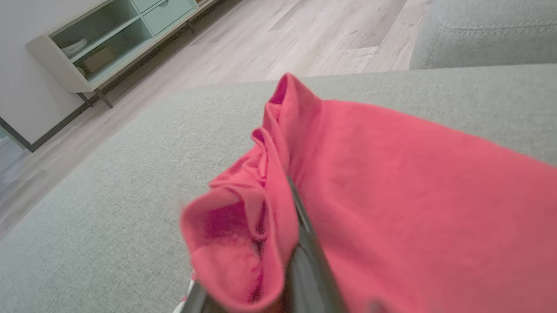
### Nearer to camera: pixel (130, 111), or pixel (364, 35)?
pixel (364, 35)

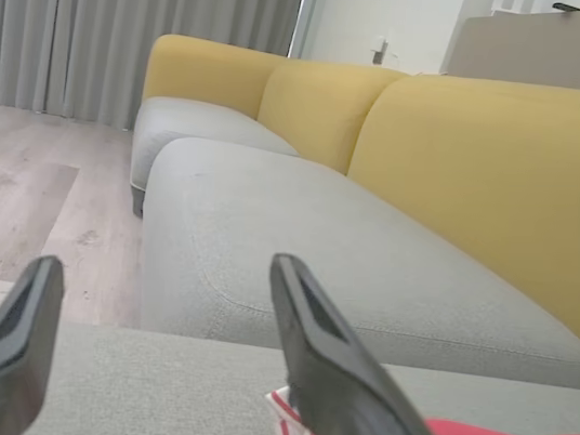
### Nearer to camera: pixel (87, 22), or pixel (60, 195)?
pixel (60, 195)

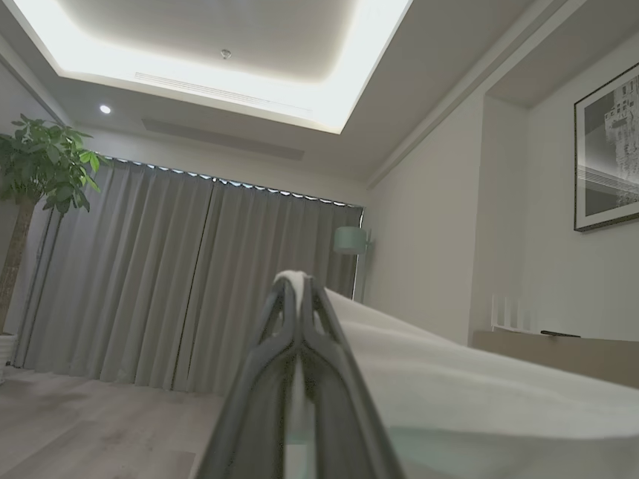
### Nearer to camera: pixel (599, 19), or pixel (470, 194)?
pixel (599, 19)

